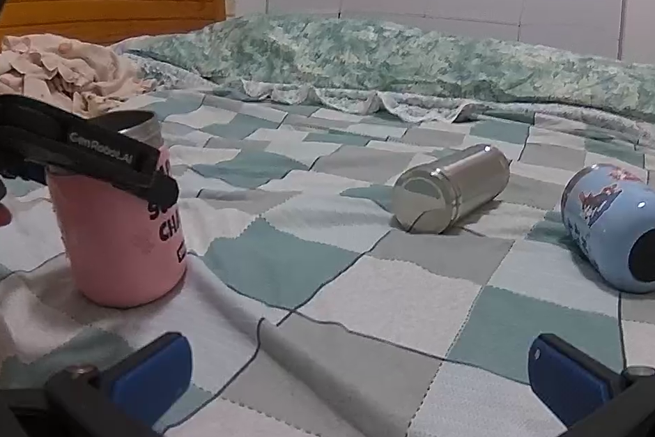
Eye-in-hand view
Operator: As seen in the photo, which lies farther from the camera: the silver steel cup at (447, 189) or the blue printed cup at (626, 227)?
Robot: silver steel cup
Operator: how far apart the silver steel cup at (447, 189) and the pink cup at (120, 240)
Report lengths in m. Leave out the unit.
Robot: 0.277
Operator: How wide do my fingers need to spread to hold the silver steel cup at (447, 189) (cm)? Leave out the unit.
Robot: 6.2
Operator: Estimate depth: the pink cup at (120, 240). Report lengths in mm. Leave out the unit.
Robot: 284
